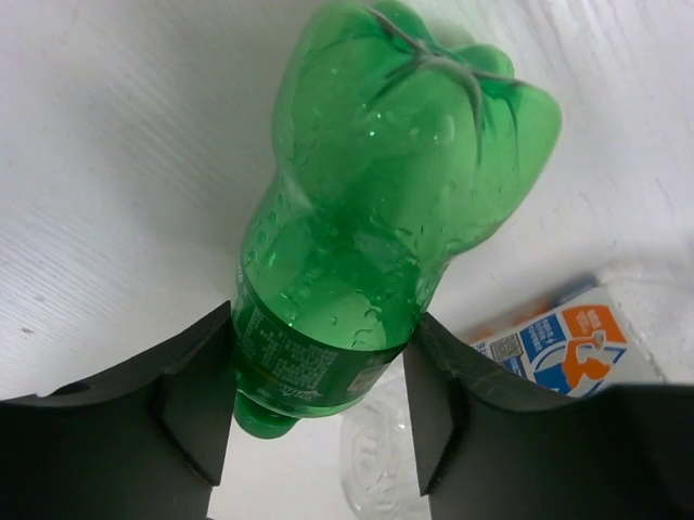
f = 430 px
The range from the camera to the surface at (504, 254) is 166 mm.
The range from the camera to the surface at (222, 274) is 178 mm.
The range from the camera to the surface at (467, 365) is 89 mm.
The range from the camera to the surface at (131, 272) is 180 mm.
The range from the camera to the surface at (298, 258) is 112 mm.
The range from the camera to the surface at (655, 294) is 177 mm.
